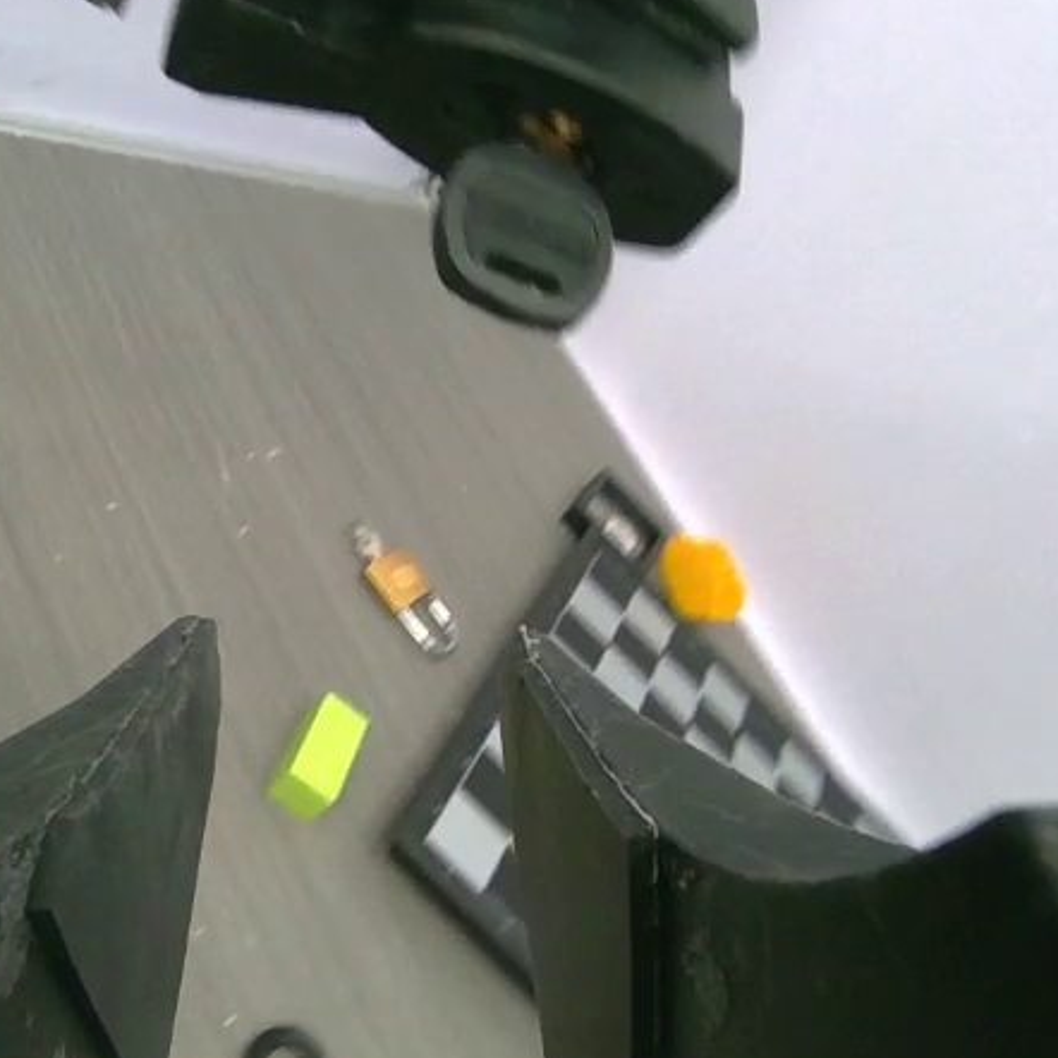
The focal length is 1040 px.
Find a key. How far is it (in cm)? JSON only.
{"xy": [396, 578], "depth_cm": 57.5}
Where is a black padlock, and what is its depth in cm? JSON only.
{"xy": [523, 221], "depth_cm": 14.5}
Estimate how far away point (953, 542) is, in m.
0.705
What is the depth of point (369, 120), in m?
0.172
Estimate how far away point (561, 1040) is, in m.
0.097
